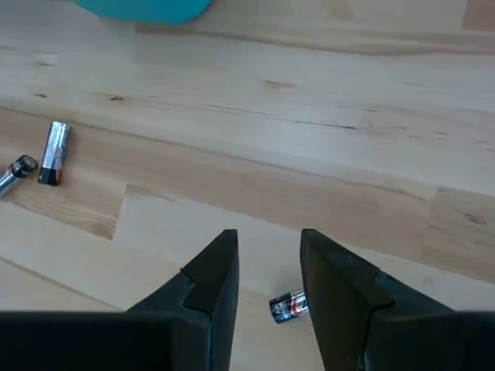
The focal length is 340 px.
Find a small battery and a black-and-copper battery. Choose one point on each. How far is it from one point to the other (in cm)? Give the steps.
Small battery: pixel (26, 164), depth: about 26.3 cm
Black-and-copper battery: pixel (60, 129), depth: about 25.6 cm
Difference in the image plane: about 4.0 cm
Depth difference = 26.3 - 25.6 = 0.7 cm
Distance = sqrt(difference in the image plane^2 + depth difference^2) = sqrt(4.0^2 + 0.7^2) = 4.1 cm
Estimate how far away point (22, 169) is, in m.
0.262
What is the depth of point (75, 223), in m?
0.255
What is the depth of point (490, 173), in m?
0.174
